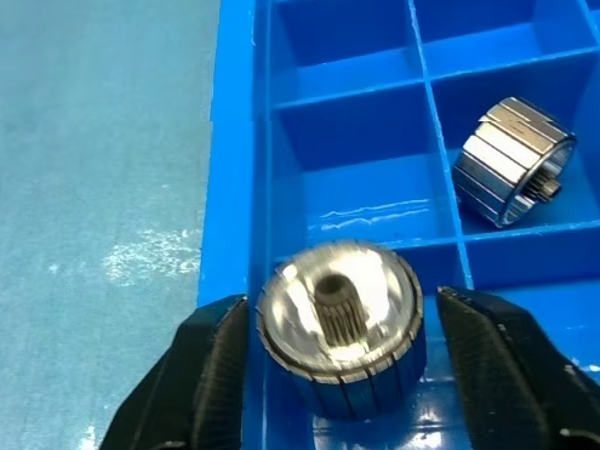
dist the roller seen at [342, 326] to the surface at [6, 90]? Report lengths in mm.
295 mm.
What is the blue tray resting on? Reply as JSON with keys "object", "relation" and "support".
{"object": "blue tray", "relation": "on", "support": "grey-green surface"}
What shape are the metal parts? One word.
Cylindrical
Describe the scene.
A blue tray divided into compartments sits on a worn grey-green surface. Two shiny metal cylindrical parts with small toothed shafts are in view, one in a compartment on the right and one near the bottom between two dark gripper fingers. Several of the other compartments look empty.
How far away does the roller seen at [342, 326] sit from the point where this was shot? Report lengths in mm.
100 mm.
Pick the nearer of the surface at [26, 62] and the surface at [21, 265].
The surface at [21, 265].
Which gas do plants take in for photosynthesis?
Carbon dioxide
